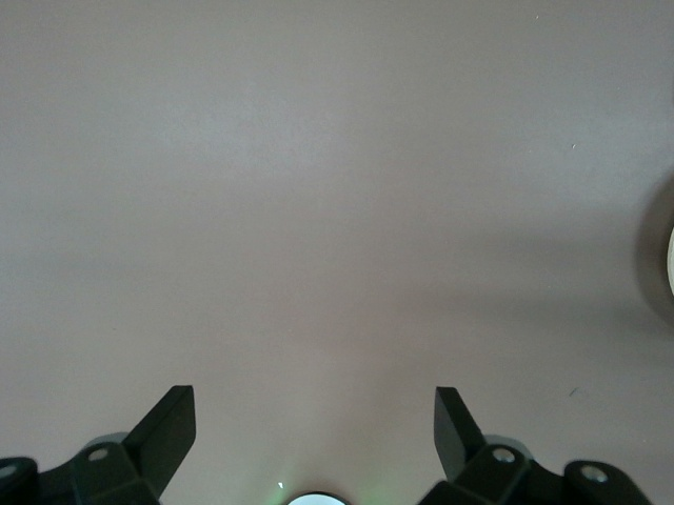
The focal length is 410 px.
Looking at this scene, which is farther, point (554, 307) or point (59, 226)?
point (59, 226)

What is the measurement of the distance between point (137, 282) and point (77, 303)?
0.395 ft

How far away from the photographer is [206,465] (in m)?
0.73

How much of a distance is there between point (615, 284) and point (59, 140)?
88.6cm

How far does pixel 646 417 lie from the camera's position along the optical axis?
0.63 metres

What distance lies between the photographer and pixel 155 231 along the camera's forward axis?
0.66m

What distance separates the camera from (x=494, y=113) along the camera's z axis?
0.57m

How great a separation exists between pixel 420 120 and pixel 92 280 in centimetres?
59.1

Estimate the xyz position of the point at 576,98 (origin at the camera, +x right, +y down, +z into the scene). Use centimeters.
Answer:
(32.7, -22.0, 56.0)

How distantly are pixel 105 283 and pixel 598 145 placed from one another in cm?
79.1

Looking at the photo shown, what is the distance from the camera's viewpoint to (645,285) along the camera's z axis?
1.960 ft

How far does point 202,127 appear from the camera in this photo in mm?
617

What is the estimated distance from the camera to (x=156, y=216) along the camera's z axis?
65.0 centimetres

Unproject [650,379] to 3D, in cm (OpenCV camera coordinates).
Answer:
(47.6, 18.8, 62.2)

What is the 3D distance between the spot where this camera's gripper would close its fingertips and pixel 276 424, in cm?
58.7

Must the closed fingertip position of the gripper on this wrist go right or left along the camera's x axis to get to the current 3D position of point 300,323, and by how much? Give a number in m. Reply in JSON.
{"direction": "left", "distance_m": 0.054}

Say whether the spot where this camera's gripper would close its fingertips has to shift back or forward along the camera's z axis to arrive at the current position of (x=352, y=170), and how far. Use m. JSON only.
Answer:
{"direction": "forward", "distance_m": 0.442}

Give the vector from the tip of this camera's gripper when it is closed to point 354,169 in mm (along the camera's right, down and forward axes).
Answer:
(31, -191, 441)

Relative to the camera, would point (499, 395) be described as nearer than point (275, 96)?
No

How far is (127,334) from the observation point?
2.276 ft

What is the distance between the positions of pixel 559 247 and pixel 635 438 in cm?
33.6

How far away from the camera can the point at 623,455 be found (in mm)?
647

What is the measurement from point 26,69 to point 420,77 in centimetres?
60.2

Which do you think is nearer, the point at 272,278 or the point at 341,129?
the point at 341,129

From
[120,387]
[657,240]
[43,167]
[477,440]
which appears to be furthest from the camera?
[120,387]

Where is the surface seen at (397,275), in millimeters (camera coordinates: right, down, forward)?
(88, 28, 629)

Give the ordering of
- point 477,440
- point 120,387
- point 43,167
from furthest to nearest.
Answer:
point 120,387, point 43,167, point 477,440
